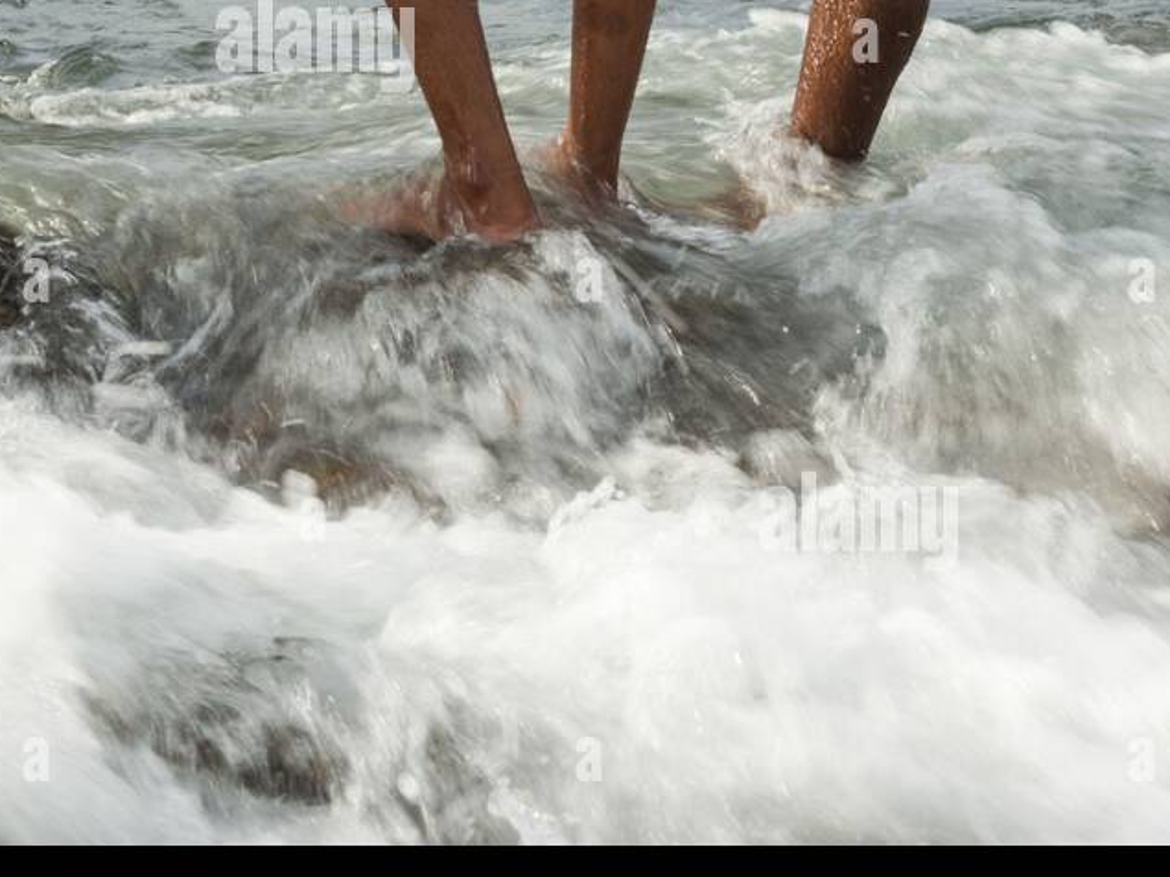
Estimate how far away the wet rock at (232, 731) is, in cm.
221.3
